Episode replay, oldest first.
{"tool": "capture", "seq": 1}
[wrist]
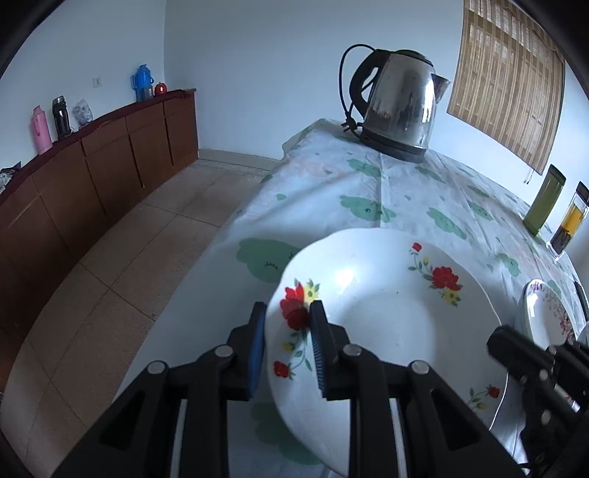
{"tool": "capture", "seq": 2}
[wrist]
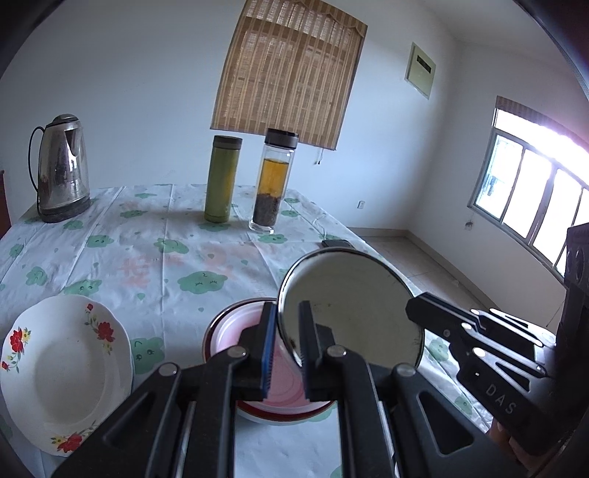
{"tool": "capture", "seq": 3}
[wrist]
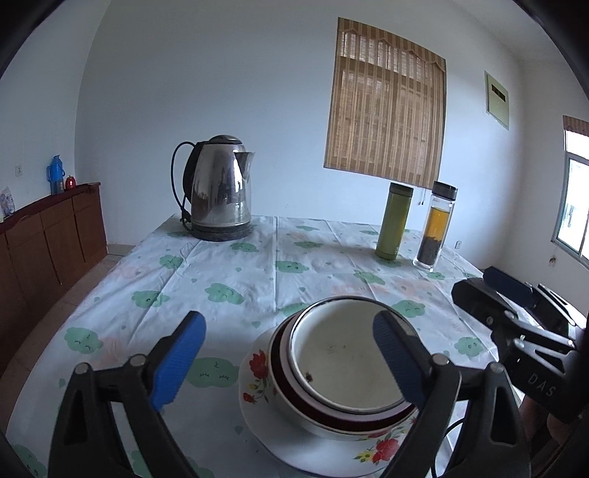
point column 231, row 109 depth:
1457 millimetres.
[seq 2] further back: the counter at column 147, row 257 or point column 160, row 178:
Point column 160, row 178.
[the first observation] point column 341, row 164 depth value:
321 millimetres.
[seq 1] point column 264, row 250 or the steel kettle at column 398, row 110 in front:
Point column 264, row 250.
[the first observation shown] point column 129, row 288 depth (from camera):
1005 millimetres.
